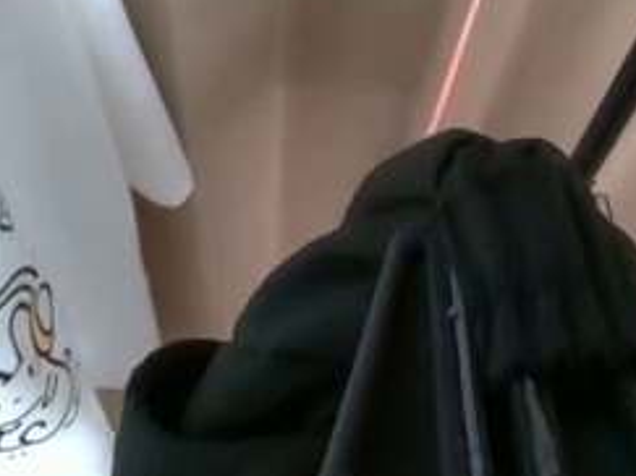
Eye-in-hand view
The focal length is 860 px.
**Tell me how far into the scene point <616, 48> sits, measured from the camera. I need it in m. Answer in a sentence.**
The range from the camera to point <616, 48> is 0.76m.

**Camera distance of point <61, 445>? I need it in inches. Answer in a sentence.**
The depth of point <61, 445> is 29in.

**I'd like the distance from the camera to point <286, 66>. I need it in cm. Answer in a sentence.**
Point <286, 66> appears at a camera distance of 74cm.

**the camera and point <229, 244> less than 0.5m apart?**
No.

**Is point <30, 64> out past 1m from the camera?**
No.

